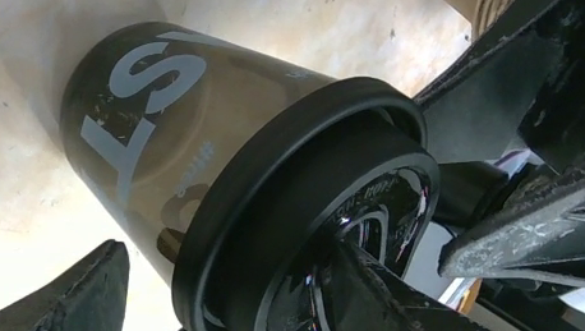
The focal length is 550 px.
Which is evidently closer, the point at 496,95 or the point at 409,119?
the point at 409,119

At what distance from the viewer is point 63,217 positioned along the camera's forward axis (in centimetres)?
21.1

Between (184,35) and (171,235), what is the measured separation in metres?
0.076

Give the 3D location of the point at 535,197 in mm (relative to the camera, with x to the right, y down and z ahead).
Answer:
(63, 9, 153)

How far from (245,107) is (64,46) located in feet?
0.249

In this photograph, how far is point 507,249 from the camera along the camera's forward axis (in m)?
0.158

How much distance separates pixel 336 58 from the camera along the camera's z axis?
0.310 m

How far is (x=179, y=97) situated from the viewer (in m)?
0.155

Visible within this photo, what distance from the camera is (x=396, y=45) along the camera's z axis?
360 millimetres

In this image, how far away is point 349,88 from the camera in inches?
5.52

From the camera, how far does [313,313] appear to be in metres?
0.148

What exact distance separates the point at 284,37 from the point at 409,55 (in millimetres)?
140

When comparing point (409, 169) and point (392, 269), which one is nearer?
point (409, 169)

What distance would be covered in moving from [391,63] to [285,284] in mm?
260

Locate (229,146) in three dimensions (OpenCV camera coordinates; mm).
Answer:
(-16, -5, 138)

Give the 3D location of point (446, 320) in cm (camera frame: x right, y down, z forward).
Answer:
(2.5, 2.6, 9.5)

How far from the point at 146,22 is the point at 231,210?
10.3 centimetres

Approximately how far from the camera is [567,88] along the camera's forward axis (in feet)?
0.684

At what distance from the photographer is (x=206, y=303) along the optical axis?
13.6 centimetres

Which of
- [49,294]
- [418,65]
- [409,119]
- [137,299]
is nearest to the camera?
[49,294]

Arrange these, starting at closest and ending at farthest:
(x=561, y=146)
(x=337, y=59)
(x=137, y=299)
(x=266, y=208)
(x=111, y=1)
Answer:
(x=266, y=208), (x=111, y=1), (x=561, y=146), (x=137, y=299), (x=337, y=59)

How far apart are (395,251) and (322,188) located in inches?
1.85

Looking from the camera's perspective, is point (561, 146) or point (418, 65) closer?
point (561, 146)
